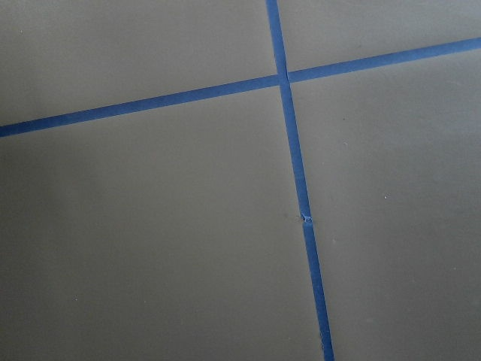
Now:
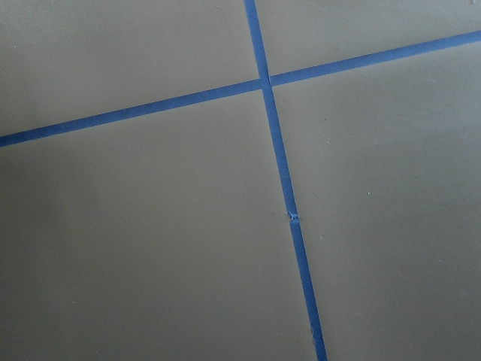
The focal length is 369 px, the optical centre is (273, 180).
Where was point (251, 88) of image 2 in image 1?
[268, 84]
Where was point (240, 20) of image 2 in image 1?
[259, 12]
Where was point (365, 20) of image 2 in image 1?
[390, 17]
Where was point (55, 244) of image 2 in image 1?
[58, 239]
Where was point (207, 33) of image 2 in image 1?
[223, 24]
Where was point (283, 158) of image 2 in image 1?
[299, 158]
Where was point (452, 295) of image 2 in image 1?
[466, 303]
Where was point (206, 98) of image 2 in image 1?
[220, 92]
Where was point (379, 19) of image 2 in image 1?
[404, 16]
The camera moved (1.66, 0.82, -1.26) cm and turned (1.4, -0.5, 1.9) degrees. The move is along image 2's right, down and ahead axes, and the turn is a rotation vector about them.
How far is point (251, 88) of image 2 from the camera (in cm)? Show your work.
Same point in image 1: (268, 84)
Lens distortion: small
Corrected for the turn = (268, 84) rotated by (-1.4, 0.5, -1.9) degrees = (268, 94)
Disparity in x = 268 − 251 = 17 px
Pixels from centre = 268 − 273 = -5 px
Depth = (focal length × move right − pixels from centre × move ahead) ÷ disparity = (369 × 1.66 − (-5) × (-1.26)) ÷ 17 = (612.54 − 6.3) ÷ 17 = 606.24 ÷ 17 = 35.7 cm
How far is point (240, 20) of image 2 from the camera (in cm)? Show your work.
Same point in image 1: (259, 12)
Lens distortion: small
Corrected for the turn = (259, 12) rotated by (-1.4, 0.5, -1.9) degrees = (257, 23)
Disparity in x = 257 − 240 = 17 px
Pixels from centre = 257 − 273 = -16 px
Depth = (focal length × move right − pixels from centre × move ahead) ÷ disparity = (369 × 1.66 − (-16) × (-1.26)) ÷ 17 = (612.54 − 20.16) ÷ 17 = 592.38 ÷ 17 = 34.8 cm
